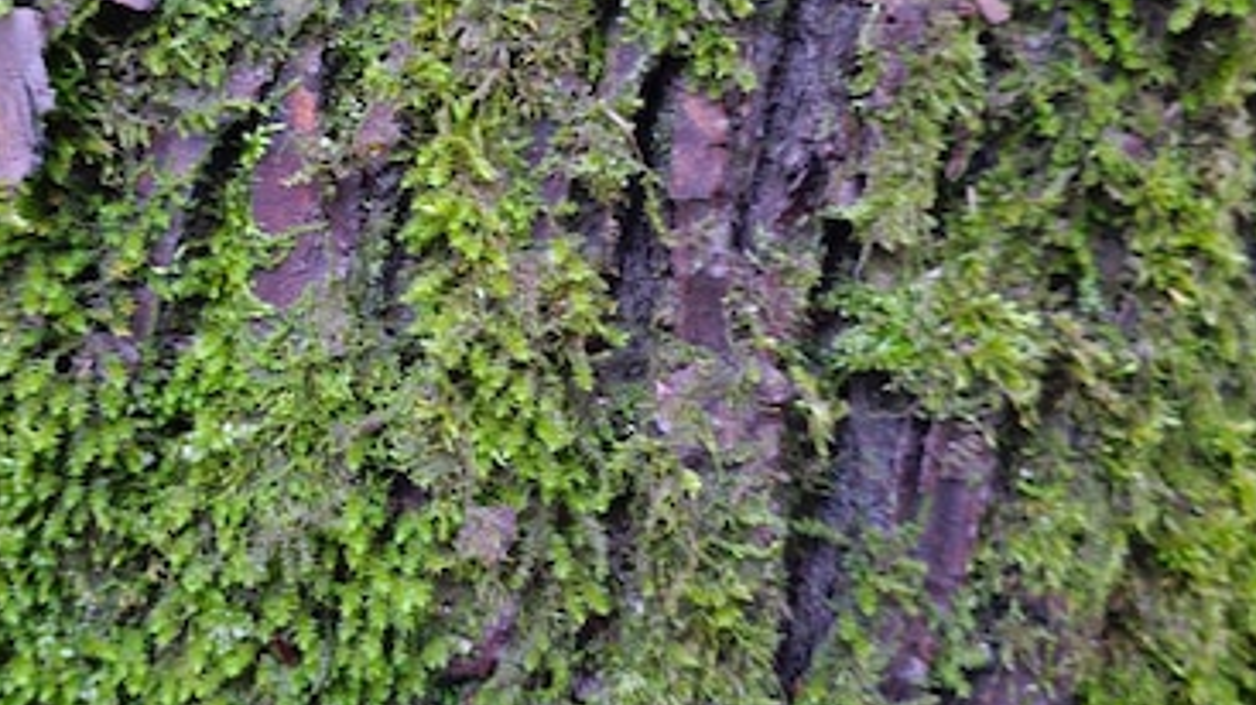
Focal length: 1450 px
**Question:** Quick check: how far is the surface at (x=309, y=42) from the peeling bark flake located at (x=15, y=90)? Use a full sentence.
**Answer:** From the surface at (x=309, y=42) to the peeling bark flake located at (x=15, y=90) it is 0.059 m.

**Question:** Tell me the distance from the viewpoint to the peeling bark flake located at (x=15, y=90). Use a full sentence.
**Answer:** From where the picture was taken, the peeling bark flake located at (x=15, y=90) is about 0.287 m away.

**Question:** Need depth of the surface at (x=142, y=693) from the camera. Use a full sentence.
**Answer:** In this image, the depth of the surface at (x=142, y=693) is roughly 0.291 m.

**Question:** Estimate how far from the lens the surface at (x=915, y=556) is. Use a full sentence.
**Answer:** The depth of the surface at (x=915, y=556) is 0.305 m.

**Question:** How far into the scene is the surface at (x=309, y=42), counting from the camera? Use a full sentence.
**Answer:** The distance from the camera to the surface at (x=309, y=42) is 0.290 m.

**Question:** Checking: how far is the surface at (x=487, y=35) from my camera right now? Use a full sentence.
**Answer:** Measured from the camera, the surface at (x=487, y=35) is 0.288 m away.

